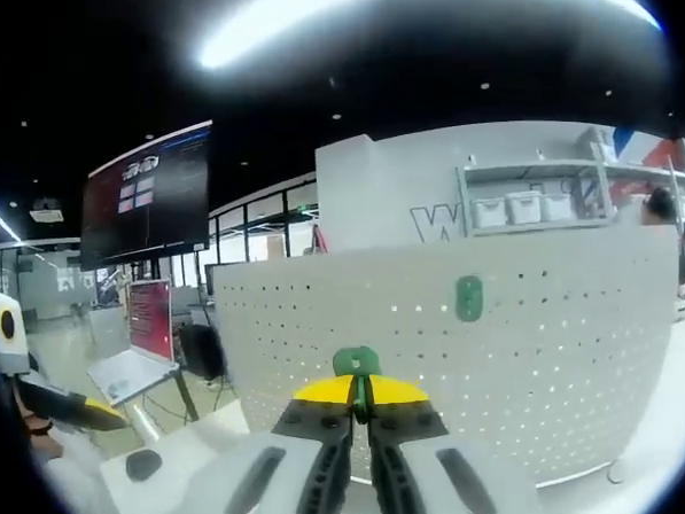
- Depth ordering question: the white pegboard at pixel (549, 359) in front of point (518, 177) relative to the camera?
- yes
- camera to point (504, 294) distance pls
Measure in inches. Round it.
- about 7 in
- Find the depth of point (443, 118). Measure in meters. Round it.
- about 2.32 m
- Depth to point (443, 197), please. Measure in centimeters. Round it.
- about 248 cm
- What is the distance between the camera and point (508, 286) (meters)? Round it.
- about 0.18 m
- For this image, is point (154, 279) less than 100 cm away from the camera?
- yes
